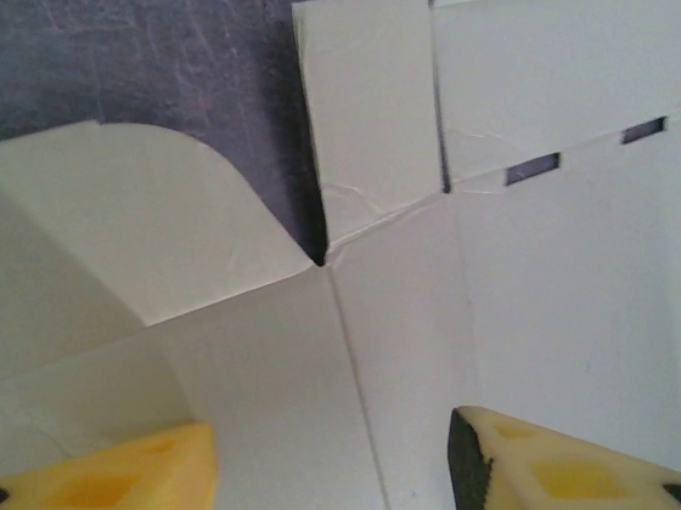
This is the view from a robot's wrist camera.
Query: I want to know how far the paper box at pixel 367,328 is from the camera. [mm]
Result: 114
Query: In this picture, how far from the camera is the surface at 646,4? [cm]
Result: 13.8
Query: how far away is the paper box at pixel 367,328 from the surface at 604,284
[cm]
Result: 8.6
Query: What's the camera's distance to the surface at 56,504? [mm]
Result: 65
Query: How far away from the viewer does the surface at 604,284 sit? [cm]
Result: 15.2
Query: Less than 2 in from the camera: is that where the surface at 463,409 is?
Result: Nope
